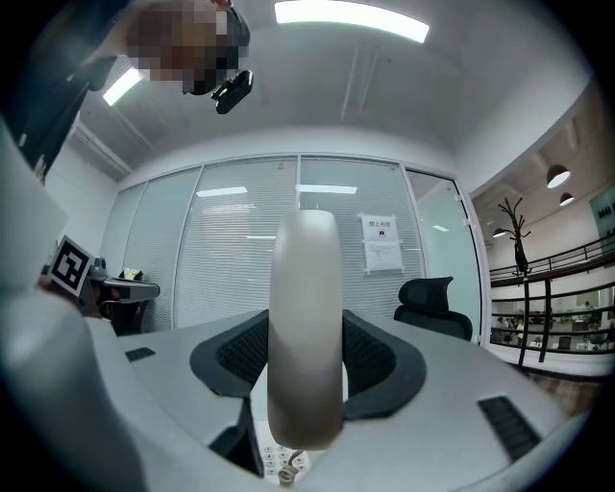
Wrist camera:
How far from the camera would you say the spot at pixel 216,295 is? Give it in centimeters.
Estimated at 99.2 cm.
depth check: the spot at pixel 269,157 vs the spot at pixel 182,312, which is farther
Looks like the spot at pixel 269,157.
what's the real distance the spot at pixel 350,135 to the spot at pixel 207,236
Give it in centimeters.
roughly 181.0 cm
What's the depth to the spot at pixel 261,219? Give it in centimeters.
115.1 cm from the camera.
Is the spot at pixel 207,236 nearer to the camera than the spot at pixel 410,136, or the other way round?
The spot at pixel 207,236 is closest.
